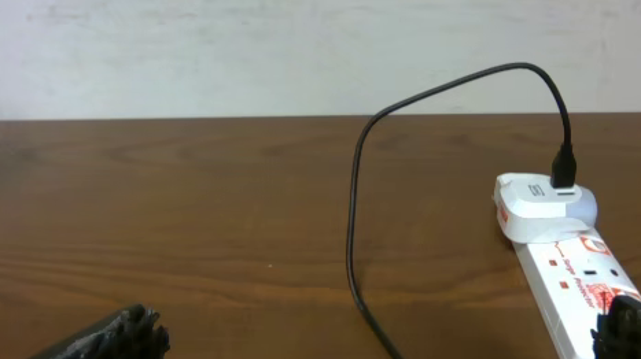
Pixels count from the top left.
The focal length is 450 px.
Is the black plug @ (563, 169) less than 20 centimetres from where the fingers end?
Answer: No
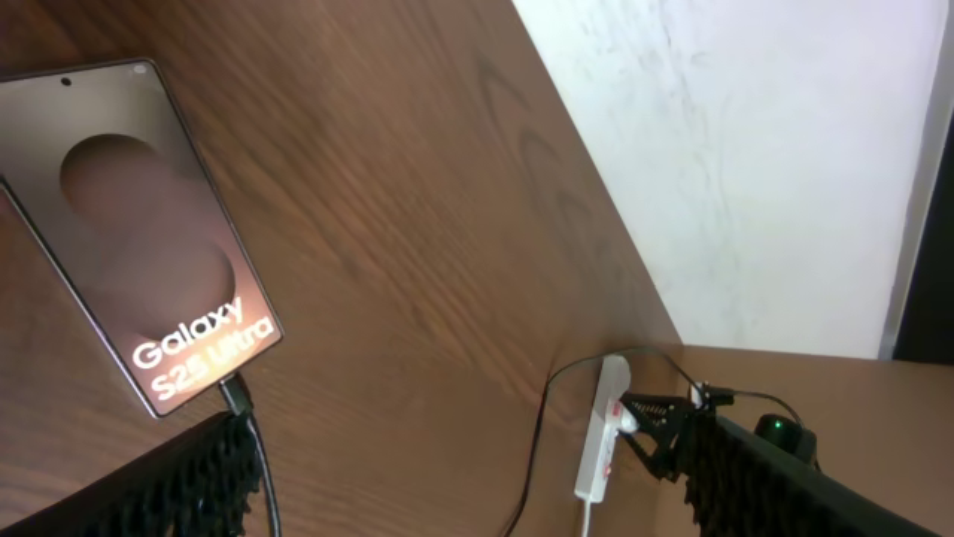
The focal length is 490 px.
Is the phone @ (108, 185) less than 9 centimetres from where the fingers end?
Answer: No
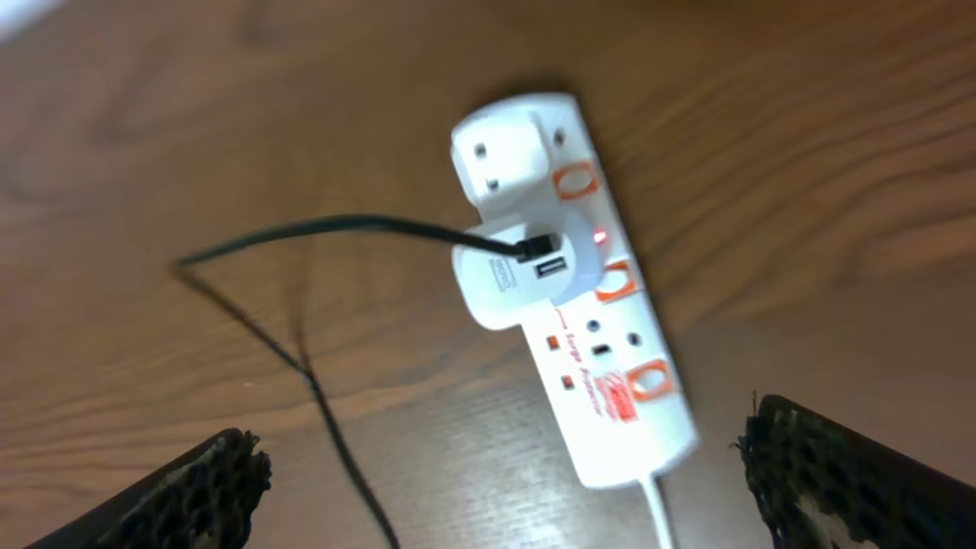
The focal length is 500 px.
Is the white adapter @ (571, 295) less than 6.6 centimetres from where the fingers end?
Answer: No
